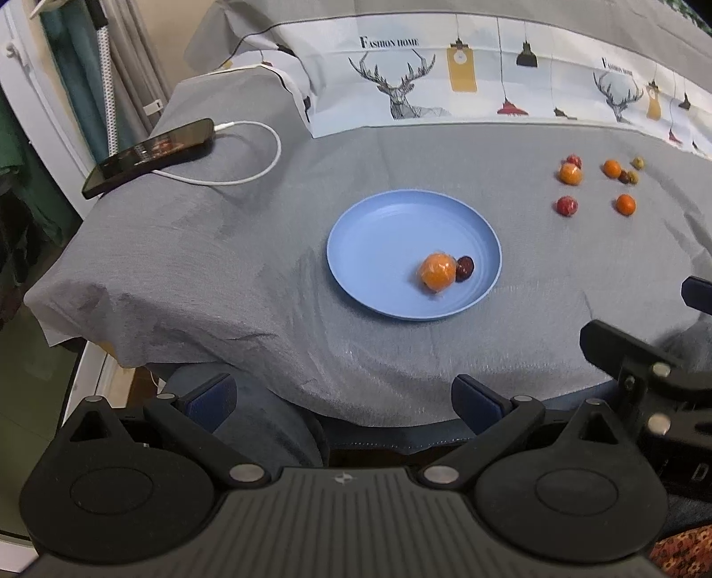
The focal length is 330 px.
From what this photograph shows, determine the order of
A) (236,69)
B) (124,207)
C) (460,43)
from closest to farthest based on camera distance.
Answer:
(124,207)
(236,69)
(460,43)

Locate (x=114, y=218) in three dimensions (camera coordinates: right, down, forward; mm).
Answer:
(-217, -74, 248)

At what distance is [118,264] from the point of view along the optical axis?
0.22m

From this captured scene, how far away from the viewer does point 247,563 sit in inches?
1.43

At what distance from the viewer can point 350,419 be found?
0.938 feet

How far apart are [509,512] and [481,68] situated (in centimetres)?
81.2

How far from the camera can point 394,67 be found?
590 mm

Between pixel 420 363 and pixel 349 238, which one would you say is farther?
pixel 349 238

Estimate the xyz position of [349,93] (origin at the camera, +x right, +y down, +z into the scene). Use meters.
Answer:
(0.005, -0.435, 0.611)

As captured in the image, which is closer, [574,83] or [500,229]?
[500,229]

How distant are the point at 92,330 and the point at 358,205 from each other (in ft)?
1.11

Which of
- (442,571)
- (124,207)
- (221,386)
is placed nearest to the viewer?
(442,571)

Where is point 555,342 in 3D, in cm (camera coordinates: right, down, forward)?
(22.3, 4.9, 30.1)

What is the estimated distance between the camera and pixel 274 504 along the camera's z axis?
51 mm

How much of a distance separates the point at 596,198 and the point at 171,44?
1.16m

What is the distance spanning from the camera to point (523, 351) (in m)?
0.30

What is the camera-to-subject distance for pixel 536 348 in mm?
302

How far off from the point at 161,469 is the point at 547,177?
1.964 feet

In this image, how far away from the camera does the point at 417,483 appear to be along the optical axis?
2.27 inches

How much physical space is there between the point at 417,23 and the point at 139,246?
700 mm

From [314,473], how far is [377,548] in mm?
23

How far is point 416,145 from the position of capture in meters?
0.54

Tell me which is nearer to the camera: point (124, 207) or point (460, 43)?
point (124, 207)
